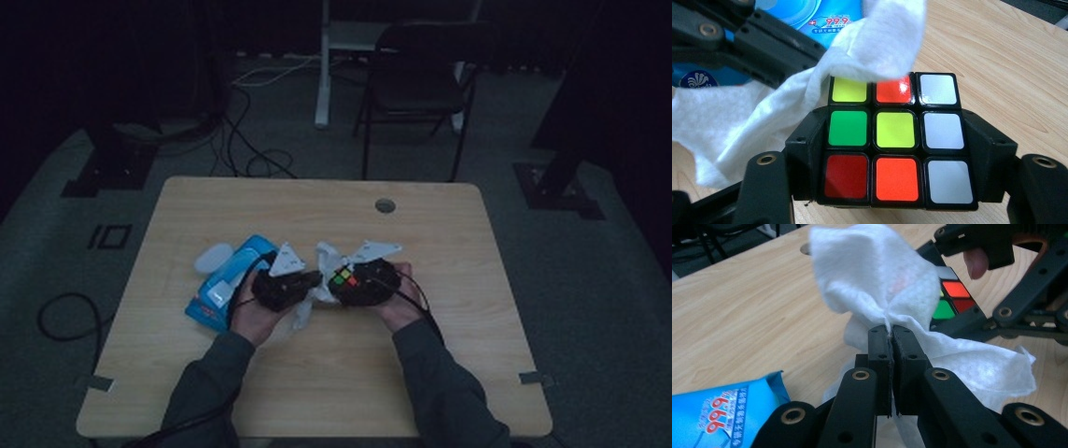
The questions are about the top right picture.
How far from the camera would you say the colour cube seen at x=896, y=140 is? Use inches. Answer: Around 2.8 inches.
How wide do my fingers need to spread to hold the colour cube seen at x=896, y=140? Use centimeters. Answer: Around 4.9 centimeters.
